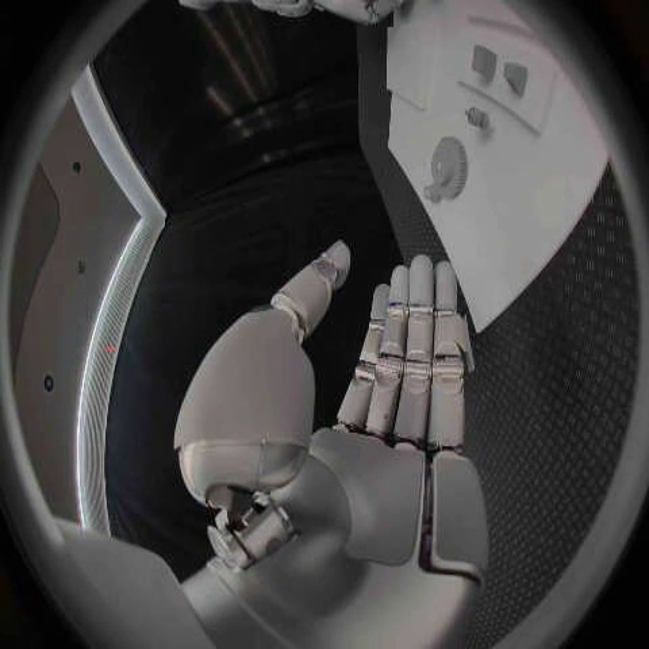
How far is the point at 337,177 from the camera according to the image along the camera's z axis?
1080mm

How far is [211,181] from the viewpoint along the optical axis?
3.779ft

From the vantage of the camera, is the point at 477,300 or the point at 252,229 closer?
the point at 477,300

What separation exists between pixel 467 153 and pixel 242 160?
147.3 centimetres

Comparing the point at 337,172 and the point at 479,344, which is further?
the point at 337,172

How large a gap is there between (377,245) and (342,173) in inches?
21.65

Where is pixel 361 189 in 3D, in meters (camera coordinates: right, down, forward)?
(0.209, -0.670, 1.025)

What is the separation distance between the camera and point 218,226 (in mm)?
1086

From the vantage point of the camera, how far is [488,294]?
0.451 ft

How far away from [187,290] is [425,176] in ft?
4.14

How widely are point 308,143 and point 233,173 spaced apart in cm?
60.8

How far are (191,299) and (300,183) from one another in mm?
914

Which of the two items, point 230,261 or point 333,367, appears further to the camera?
point 230,261

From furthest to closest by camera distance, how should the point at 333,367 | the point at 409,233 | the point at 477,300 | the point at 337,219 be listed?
the point at 337,219
the point at 333,367
the point at 409,233
the point at 477,300

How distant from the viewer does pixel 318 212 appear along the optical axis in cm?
99.5

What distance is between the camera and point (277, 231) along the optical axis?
98.7cm

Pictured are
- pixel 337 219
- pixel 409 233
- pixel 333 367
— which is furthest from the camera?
pixel 337 219

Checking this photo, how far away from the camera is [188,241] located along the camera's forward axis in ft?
3.61

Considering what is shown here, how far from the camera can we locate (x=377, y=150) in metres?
0.36

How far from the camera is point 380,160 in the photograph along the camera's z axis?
0.36 metres

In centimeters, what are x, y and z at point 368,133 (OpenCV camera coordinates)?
(10.9, -41.1, 39.0)

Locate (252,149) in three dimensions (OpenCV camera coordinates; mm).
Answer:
(-531, -991, 1022)

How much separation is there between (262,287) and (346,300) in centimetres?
45.0
